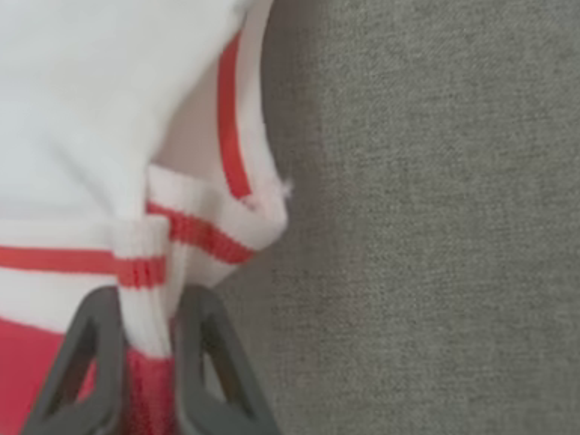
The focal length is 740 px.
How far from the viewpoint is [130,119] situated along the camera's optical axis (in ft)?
0.458

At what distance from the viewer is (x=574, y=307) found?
0.492 ft

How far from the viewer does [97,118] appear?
0.467ft

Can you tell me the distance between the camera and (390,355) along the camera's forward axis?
157mm

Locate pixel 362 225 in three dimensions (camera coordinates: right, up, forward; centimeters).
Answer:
(1.5, -0.2, 16.5)

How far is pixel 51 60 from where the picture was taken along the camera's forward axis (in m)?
0.158

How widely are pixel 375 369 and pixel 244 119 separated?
58 mm

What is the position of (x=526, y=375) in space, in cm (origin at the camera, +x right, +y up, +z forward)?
(4.4, -3.0, 14.9)

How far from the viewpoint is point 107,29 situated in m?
0.159

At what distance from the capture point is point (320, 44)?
0.179 meters

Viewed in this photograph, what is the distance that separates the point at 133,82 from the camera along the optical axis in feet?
0.485

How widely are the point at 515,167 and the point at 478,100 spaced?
17 millimetres

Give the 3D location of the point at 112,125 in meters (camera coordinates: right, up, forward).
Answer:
(-0.034, 0.018, 0.139)

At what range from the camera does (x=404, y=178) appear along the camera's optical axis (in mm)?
165

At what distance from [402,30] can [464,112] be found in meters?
0.025
